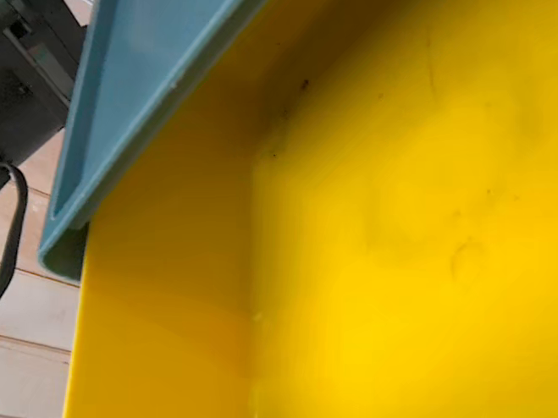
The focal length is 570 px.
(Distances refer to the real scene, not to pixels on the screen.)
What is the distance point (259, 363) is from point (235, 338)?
10 mm

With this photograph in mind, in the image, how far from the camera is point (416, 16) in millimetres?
157

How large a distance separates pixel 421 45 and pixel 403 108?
0.052 feet

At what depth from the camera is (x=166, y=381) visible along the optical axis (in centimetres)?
16.3

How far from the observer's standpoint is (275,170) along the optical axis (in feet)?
0.644

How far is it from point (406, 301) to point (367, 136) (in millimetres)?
48

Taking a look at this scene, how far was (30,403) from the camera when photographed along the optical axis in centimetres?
60.1

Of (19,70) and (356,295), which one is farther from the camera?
(19,70)

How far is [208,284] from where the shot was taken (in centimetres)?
18.1

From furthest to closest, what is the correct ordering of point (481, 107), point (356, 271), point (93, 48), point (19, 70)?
point (19, 70), point (93, 48), point (356, 271), point (481, 107)

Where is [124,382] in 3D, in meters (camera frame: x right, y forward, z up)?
(-0.040, 0.158, -0.044)

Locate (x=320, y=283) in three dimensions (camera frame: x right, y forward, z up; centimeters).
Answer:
(1.2, 16.0, -2.0)

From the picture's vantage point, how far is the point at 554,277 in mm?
101

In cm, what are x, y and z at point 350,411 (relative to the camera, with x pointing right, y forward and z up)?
(1.8, 13.9, -4.8)

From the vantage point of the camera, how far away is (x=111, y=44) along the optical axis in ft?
0.611

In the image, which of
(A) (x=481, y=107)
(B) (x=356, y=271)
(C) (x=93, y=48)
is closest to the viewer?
(A) (x=481, y=107)

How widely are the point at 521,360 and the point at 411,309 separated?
0.105 ft

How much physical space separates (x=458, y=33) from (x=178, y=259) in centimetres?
10.0

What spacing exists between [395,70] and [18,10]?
12.4cm

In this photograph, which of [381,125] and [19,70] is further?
[19,70]

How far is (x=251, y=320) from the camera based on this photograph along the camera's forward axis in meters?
0.181

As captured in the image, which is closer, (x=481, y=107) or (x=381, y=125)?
(x=481, y=107)

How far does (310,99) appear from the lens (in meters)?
0.192
